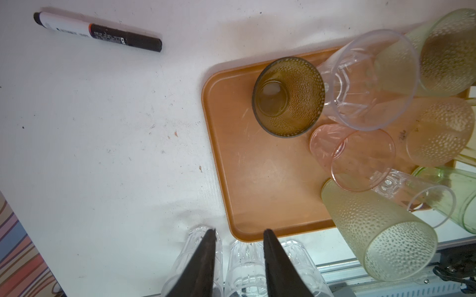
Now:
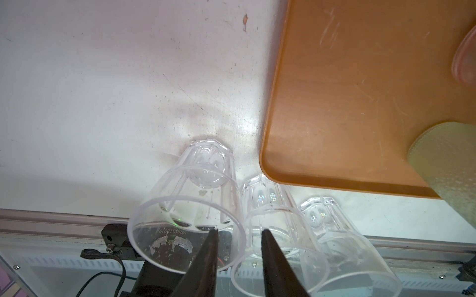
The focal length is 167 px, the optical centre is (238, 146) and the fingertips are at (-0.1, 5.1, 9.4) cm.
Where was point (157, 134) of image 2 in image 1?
[169, 232]
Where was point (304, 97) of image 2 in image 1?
[242, 190]
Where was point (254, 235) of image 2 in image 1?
[237, 287]
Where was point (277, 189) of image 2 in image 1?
[250, 247]
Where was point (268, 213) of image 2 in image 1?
[244, 265]
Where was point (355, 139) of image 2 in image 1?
[284, 202]
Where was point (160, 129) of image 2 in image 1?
[171, 229]
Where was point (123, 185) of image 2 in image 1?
[154, 269]
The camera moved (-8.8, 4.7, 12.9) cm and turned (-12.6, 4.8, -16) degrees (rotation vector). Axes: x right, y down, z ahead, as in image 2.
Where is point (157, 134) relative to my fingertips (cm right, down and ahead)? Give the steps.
Same point in image 1: (169, 232)
Lens distortion: small, but non-square pixels can throw off triangulation
Depth by eye ≈ 17.9 cm
Right of the camera = (x - centre x) · depth / focal length = (157 - 238) · 17.9 / 167 = -8.7 cm
Down from the camera = (y - centre y) · depth / focal length = (134 - 146) · 17.9 / 167 = -1.3 cm
From the fingertips = (right, down, depth) - fingertips = (-8.7, -1.3, 17.9) - (-0.1, 5.1, 9.4) = (-8.6, -6.4, 8.5) cm
Would closing now pinch that exact spot? no
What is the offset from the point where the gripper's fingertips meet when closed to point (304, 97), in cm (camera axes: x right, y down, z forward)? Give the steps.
Same point in image 1: (242, 190)
Lens distortion: small
Corrected for the turn = (242, 190) rotated by (12.6, -4.8, 16) degrees = (221, 150)
Disparity in x = 221 - 304 = -83 px
Pixels from centre = 221 - 238 = -17 px
Depth = (focal length · move right - pixels from centre · move ahead) / disparity = (167 · (-8.8) - (-17) · 12.9) / (-83) = (-1469.6 - (-219.3)) / (-83) = -1250.3 / (-83) = 15.1 cm
Right of the camera ≈ 5.9 cm
Down from the camera ≈ -4.2 cm
From the fingertips = (right, down, depth) - fingertips = (5.9, -4.2, 15.1) - (-0.1, 5.1, 9.4) = (6.0, -9.3, 5.7) cm
Would closing now pinch that exact spot? no
